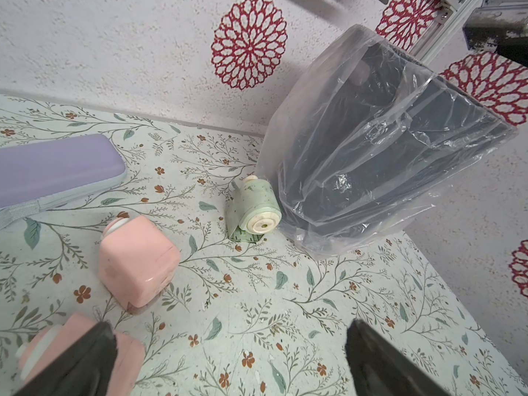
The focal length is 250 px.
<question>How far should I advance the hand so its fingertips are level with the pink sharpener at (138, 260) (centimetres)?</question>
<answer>About 11.3 centimetres</answer>
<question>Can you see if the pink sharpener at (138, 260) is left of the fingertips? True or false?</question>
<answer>True</answer>
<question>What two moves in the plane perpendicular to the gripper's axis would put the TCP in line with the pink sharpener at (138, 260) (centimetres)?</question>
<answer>Left 9.0 centimetres and down 6.5 centimetres</answer>
